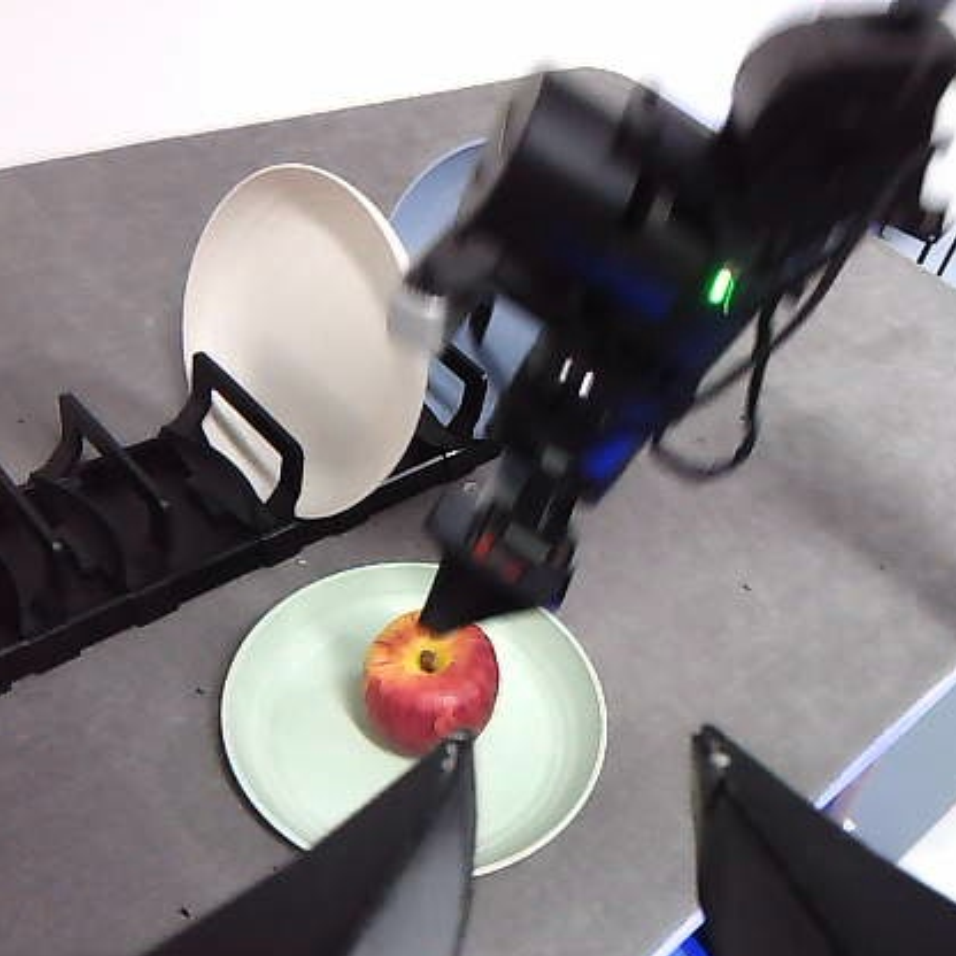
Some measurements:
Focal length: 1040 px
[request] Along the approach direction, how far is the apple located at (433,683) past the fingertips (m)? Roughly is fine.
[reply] Roughly 0.35 m
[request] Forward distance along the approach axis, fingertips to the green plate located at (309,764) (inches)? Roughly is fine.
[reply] Roughly 14 in
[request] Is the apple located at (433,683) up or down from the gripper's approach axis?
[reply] Down
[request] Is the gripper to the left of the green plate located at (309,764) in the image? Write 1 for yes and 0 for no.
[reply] 0
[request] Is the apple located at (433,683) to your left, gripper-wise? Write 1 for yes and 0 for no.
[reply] 1
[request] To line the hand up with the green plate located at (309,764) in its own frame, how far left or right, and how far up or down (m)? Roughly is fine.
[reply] Left 0.14 m, then down 0.22 m
